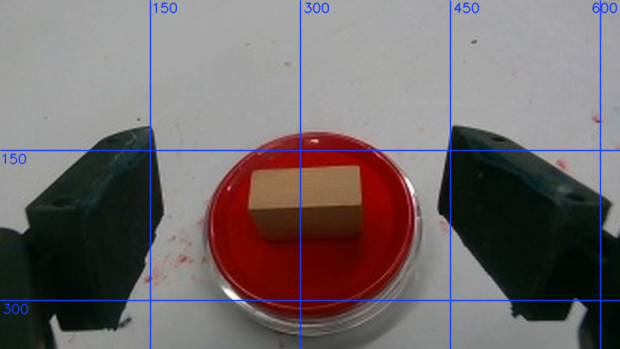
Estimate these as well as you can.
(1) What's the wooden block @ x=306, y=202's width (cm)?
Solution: 3.5
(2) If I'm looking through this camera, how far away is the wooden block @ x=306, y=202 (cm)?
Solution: 12.7
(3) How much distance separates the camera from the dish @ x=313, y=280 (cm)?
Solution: 13.7
